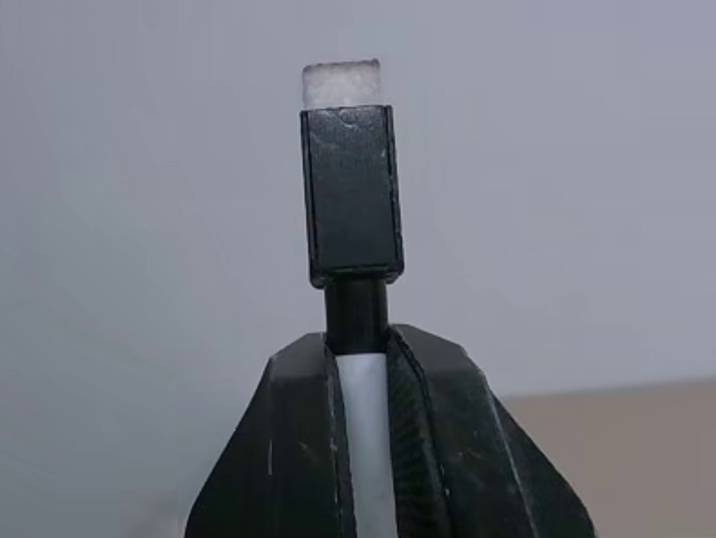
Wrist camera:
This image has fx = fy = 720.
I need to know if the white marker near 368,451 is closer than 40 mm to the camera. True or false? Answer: false
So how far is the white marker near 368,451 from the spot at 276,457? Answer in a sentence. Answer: From the white marker near 368,451 to the spot at 276,457 it is 27 mm.
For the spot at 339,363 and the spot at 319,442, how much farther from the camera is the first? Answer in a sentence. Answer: Measured from the camera, the spot at 339,363 sits behind the spot at 319,442 by 27 mm.
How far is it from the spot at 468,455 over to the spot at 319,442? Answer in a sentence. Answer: Taking depth into account, the spot at 468,455 and the spot at 319,442 are 14 mm apart.
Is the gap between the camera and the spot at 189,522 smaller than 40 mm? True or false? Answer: false
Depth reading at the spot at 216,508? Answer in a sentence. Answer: In camera coordinates, the spot at 216,508 has a depth of 64 mm.
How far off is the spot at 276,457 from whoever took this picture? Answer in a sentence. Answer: The spot at 276,457 sits 68 mm from the camera.
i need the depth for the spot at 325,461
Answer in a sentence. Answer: The z-distance from the camera to the spot at 325,461 is 67 mm.
